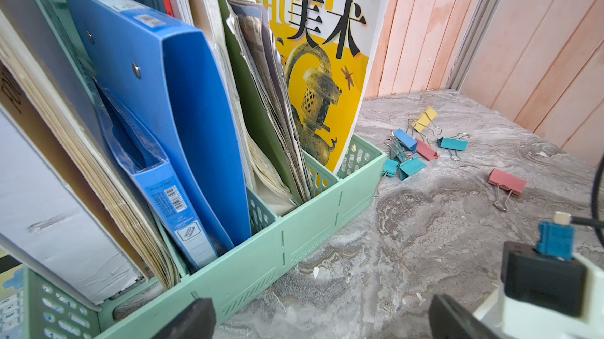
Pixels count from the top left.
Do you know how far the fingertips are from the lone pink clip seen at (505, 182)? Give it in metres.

0.433

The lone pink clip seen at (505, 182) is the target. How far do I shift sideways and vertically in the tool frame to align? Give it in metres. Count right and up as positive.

0.314, -0.100

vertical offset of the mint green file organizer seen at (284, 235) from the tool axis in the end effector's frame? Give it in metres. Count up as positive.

-0.058

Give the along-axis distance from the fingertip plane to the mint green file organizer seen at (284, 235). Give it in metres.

0.107

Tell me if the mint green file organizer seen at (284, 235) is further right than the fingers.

Nope.

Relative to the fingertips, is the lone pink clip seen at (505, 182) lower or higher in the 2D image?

Higher.

